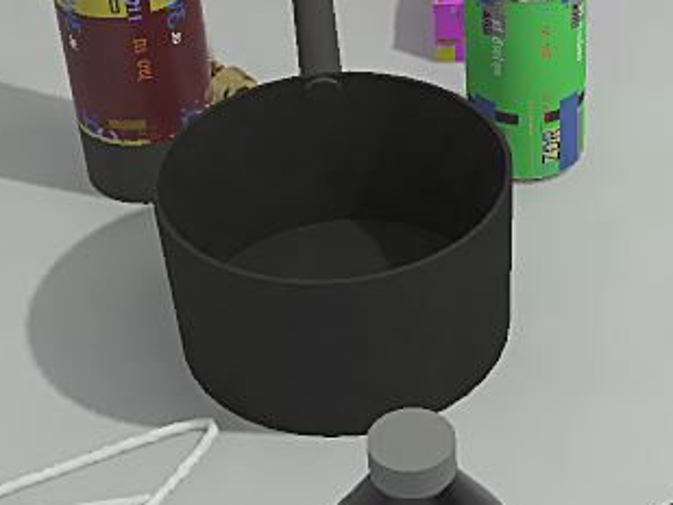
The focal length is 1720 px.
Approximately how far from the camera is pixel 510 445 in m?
0.796

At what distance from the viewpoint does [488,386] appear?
828 millimetres

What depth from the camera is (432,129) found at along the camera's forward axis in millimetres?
879

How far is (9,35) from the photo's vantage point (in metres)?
1.115

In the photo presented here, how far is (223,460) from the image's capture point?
80.4 cm

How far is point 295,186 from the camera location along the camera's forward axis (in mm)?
915

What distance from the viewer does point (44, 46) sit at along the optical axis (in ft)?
3.616
